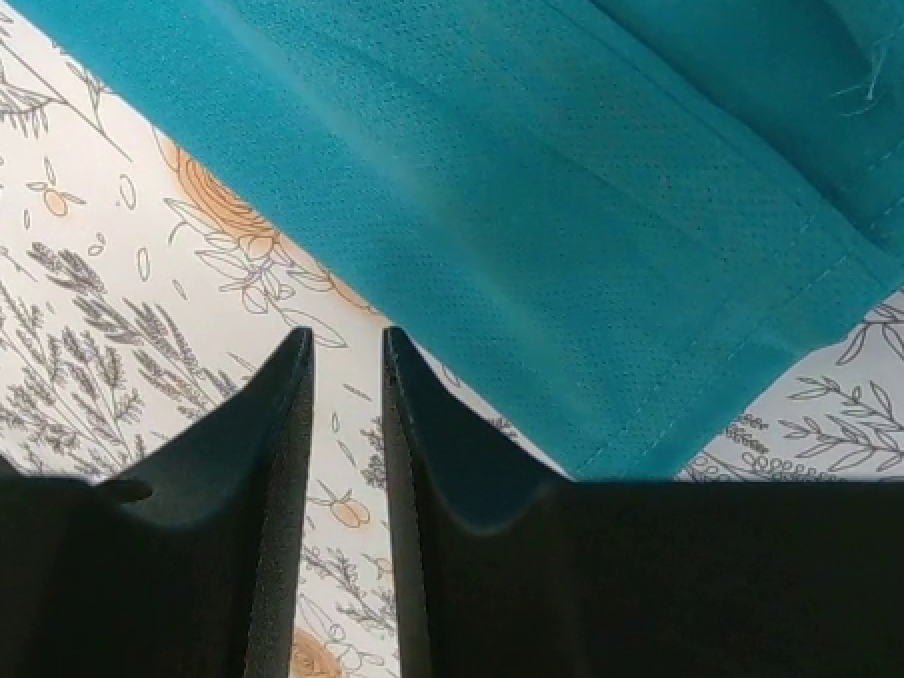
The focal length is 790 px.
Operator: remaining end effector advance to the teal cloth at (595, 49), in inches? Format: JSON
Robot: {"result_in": 1.3}
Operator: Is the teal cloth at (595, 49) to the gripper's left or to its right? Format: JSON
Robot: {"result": "right"}
